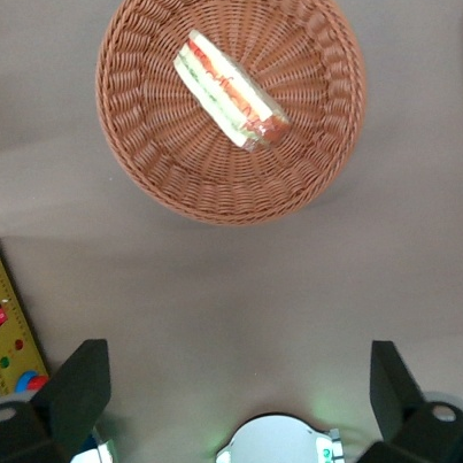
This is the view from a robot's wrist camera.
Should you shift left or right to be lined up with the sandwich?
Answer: left
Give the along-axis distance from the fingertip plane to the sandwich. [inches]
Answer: 11.7
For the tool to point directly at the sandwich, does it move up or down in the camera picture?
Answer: up
